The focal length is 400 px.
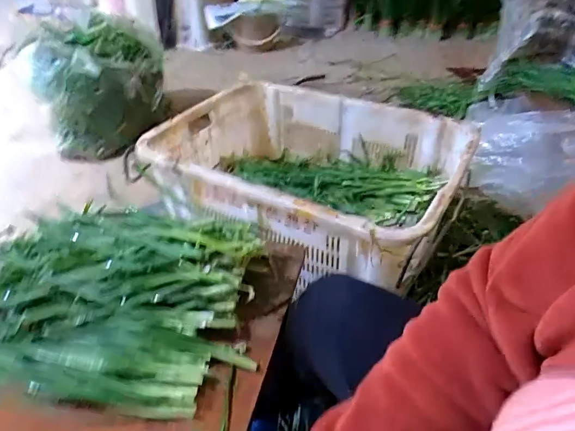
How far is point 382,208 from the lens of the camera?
2.974ft

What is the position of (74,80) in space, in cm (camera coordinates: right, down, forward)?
(-72.0, -45.8, 136.3)

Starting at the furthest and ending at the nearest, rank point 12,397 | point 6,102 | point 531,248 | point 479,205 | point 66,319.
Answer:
point 6,102
point 479,205
point 66,319
point 12,397
point 531,248

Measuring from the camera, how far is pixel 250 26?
2.214 metres

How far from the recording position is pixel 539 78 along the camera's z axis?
133.0 centimetres

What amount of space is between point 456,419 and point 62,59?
1.472 metres

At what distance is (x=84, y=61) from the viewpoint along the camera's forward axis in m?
1.329

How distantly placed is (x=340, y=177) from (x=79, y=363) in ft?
2.325

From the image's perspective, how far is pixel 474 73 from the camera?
6.308ft

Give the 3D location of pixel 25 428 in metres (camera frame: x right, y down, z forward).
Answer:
(-0.276, 0.224, 0.425)

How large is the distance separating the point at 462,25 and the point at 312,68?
82.5 centimetres

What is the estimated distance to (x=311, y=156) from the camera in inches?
49.69

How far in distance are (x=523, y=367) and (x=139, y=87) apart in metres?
1.541

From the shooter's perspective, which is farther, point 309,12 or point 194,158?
point 309,12

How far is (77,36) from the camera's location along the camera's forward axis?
4.653ft

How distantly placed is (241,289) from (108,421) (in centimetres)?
20.4

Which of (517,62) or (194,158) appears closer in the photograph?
(194,158)

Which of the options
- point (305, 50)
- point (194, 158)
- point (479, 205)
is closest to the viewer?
point (194, 158)

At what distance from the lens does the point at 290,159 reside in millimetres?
1290

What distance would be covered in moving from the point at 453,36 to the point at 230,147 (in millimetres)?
1594

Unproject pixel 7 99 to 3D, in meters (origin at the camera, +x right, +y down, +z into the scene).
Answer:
(-1.064, -0.439, 1.528)

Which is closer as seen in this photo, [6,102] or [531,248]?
[531,248]

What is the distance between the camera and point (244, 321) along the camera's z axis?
537mm
